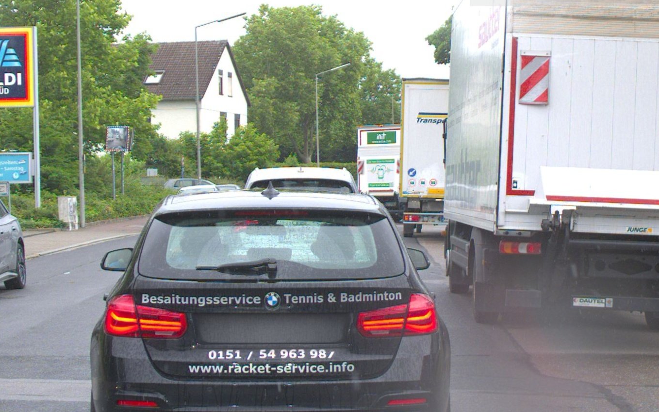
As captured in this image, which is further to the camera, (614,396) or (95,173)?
(95,173)

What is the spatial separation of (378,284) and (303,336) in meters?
0.41

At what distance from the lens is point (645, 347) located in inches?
613

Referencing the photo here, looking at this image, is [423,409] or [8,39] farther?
[8,39]

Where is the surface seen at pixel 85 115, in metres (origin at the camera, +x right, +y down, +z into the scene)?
(-9.30, -3.43, 63.16)

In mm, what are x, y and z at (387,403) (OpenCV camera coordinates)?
(260, 871, 7404)

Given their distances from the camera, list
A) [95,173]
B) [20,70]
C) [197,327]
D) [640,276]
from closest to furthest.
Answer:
[197,327], [640,276], [20,70], [95,173]

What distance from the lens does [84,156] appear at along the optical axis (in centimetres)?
6085

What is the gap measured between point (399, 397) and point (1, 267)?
15806mm

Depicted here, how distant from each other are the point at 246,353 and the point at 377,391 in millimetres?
611

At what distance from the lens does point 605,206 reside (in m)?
14.6

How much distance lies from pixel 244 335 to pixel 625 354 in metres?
8.00

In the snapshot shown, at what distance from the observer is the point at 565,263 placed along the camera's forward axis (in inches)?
647

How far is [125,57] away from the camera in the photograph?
63571 millimetres

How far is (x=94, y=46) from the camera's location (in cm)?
5324

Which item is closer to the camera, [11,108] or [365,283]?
[365,283]

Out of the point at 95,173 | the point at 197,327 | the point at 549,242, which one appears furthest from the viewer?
the point at 95,173

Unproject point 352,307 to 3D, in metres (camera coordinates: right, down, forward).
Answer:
(0.10, 0.45, 7.41)

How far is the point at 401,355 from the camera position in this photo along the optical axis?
7.48 m

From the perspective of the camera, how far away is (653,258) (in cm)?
1670

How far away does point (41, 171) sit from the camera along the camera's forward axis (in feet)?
169

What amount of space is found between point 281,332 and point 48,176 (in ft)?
148

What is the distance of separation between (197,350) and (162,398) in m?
0.26
